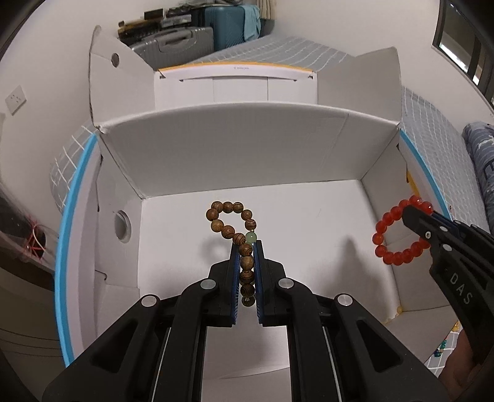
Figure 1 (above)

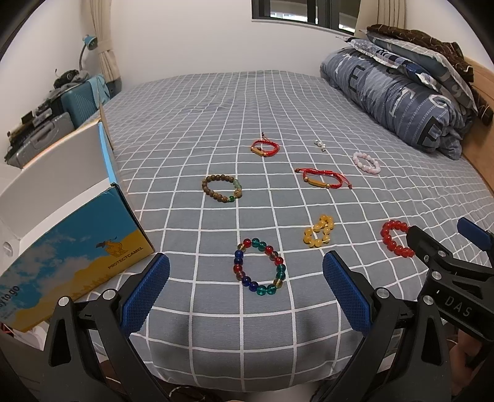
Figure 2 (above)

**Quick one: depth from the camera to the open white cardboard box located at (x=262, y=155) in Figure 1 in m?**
0.191

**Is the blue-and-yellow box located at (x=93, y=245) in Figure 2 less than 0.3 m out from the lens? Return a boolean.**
True

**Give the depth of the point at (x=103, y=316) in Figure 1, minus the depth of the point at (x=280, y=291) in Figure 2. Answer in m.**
-0.080

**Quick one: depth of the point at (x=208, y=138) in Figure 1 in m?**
0.161

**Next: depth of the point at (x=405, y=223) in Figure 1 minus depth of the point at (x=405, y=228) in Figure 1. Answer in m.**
-0.060

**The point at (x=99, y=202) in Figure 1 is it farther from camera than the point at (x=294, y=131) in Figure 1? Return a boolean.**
False

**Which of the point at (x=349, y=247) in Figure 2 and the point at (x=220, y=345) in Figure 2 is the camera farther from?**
point at (x=349, y=247) in Figure 2

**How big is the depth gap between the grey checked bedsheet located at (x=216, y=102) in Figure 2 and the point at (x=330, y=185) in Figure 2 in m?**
0.397

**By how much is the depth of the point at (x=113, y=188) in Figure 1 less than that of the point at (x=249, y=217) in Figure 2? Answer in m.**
0.102

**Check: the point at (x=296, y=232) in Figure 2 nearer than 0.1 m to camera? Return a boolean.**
False

